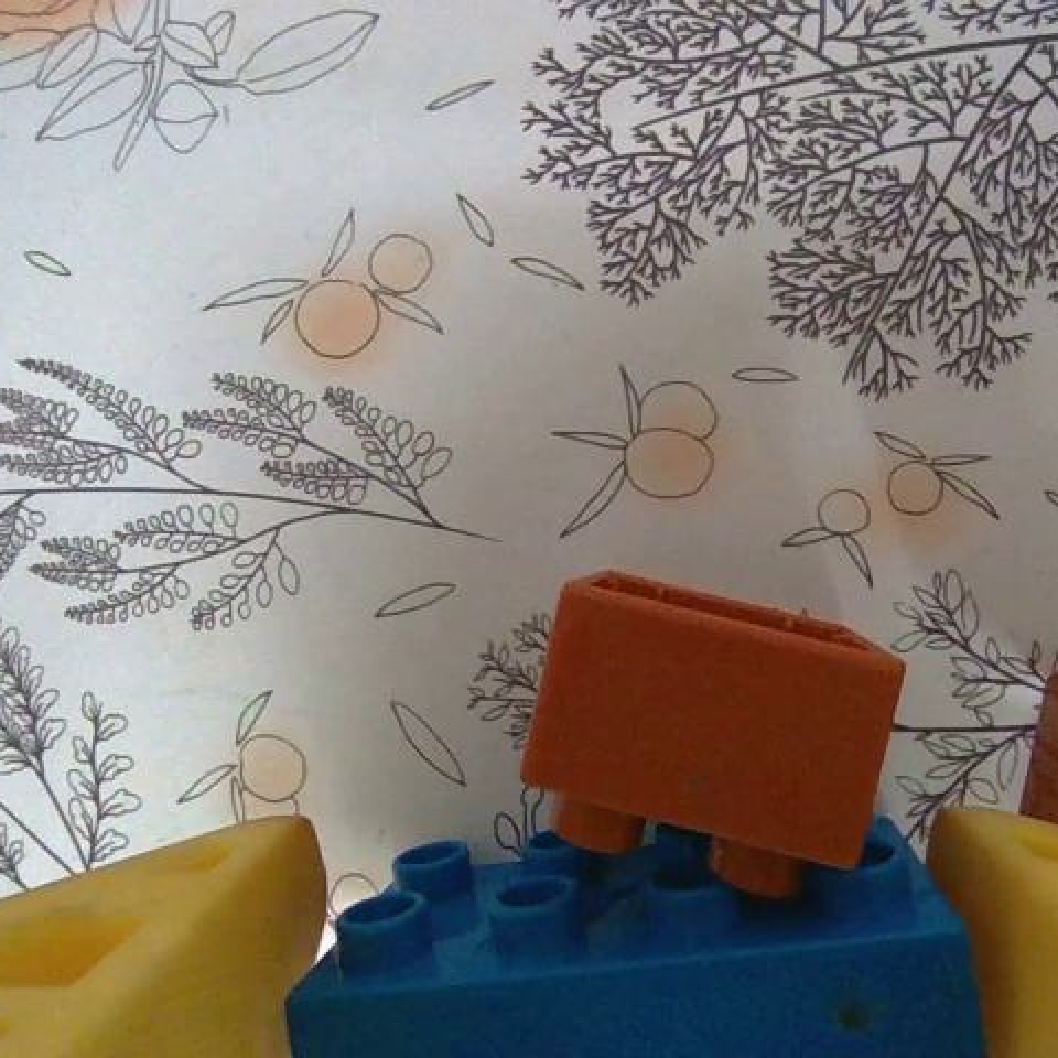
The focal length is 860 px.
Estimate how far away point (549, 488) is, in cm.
11.0
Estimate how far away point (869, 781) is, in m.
0.074
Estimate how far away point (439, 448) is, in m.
0.112
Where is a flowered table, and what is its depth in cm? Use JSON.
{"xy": [565, 331], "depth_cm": 11.0}
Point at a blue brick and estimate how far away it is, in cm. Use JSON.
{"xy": [631, 970], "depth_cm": 7.1}
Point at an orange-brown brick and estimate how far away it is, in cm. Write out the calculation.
Location: (708, 717)
Endpoints: (539, 699), (878, 778)
Size in pixels = √((878 - 539)² + (778 - 699)²) = 348 px
True size ≈ 3.0 cm
Distance from the camera = focal length · true size / size in pixels = 860 · 3.0 / 348 = 7.4 cm
